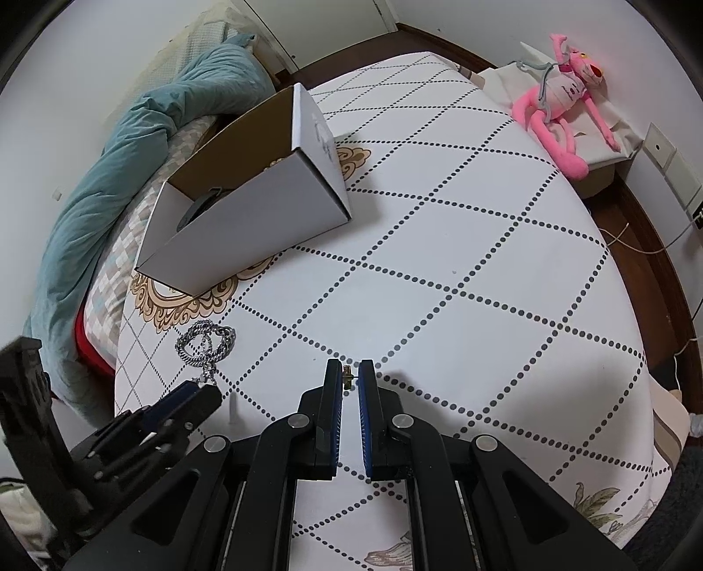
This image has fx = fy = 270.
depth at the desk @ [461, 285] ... 14.1 centimetres
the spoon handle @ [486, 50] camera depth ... not found
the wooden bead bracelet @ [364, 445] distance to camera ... not found
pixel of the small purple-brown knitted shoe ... no small purple-brown knitted shoe visible
